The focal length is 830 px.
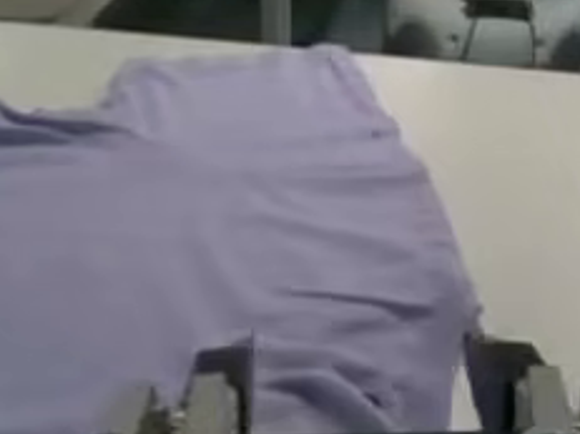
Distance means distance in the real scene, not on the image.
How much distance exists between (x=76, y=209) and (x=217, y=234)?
75 millimetres

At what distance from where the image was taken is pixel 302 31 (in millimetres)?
2723

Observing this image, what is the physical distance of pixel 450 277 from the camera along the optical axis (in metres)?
0.385

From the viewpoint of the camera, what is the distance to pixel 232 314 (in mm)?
365

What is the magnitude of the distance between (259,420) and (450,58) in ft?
6.486

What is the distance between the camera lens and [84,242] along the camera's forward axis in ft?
1.350

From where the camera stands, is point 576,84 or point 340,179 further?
point 576,84

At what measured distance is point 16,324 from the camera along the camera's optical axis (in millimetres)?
360

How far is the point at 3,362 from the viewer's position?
1.116 ft

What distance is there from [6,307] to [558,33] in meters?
2.011

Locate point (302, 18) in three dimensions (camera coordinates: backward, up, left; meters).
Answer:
(-2.830, 0.666, -0.050)

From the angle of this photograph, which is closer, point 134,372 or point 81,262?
point 134,372

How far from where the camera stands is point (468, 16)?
7.030 ft

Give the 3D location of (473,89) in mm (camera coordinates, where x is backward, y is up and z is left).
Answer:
(-548, 85, -123)

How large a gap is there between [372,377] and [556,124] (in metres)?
0.257

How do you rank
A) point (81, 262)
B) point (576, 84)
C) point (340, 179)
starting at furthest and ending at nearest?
1. point (576, 84)
2. point (340, 179)
3. point (81, 262)

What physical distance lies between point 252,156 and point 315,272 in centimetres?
11.0

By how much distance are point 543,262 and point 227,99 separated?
9.23 inches

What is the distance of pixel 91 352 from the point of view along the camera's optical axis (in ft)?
1.132

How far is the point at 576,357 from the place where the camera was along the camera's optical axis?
0.340 m

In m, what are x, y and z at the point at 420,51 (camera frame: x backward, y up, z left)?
(-2.213, 0.443, -0.354)

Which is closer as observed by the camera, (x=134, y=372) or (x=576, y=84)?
(x=134, y=372)

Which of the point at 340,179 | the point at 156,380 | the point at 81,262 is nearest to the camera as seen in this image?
the point at 156,380
